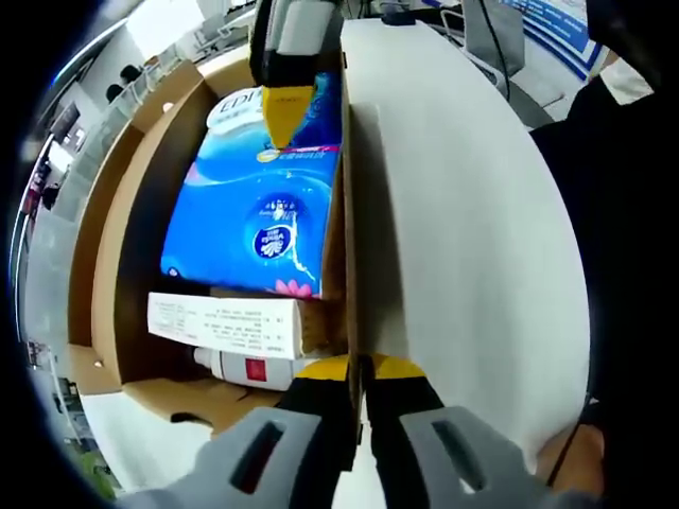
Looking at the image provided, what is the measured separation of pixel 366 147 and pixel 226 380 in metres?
0.228

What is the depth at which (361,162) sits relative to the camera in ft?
0.623

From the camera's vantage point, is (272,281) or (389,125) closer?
(272,281)

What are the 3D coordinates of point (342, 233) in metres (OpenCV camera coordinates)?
(-0.007, -0.013, 0.127)

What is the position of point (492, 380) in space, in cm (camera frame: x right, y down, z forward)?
(10.9, 9.7, 13.2)

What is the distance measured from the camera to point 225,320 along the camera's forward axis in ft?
0.305

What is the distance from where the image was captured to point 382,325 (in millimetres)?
152

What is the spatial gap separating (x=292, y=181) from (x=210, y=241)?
0.061 metres

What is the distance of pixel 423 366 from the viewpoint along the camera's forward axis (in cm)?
14.1

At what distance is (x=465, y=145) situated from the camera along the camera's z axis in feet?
0.623

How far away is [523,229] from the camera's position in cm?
16.2

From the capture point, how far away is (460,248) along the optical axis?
0.532 feet

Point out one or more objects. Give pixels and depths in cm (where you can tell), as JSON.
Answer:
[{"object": "white table", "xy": [456, 212], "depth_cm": 17.1}, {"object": "EDI pack", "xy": [236, 106], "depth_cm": 14.8}, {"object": "blue tissue pack", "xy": [260, 212], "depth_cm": 11.3}, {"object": "red label", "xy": [255, 368], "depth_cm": 12.0}, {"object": "box wall", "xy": [350, 244]}, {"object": "white carton", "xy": [228, 323], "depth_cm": 9.2}]

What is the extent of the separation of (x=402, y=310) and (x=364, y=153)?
0.468 feet

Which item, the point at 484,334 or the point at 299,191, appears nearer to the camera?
the point at 299,191

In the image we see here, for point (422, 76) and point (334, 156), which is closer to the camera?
point (334, 156)

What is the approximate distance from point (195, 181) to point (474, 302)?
23.1 centimetres

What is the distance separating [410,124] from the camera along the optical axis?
0.659 feet
